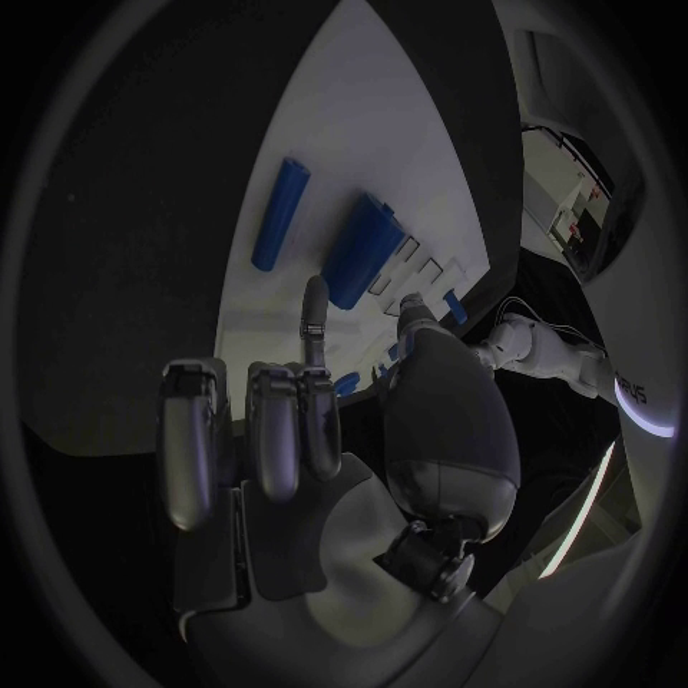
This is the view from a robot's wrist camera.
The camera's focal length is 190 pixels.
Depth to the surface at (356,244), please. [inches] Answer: Approximately 4.3 in.
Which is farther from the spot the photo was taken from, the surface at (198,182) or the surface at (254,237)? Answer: The surface at (254,237).
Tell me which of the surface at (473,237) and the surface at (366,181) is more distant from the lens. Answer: The surface at (473,237).
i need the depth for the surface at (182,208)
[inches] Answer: Approximately 2.8 in.
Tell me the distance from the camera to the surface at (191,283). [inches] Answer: Approximately 4.0 in.
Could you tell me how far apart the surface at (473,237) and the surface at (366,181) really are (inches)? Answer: Approximately 7.1 in.
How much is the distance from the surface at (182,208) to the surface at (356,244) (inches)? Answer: Approximately 3.9 in.
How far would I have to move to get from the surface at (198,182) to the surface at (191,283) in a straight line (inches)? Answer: Approximately 2.1 in.
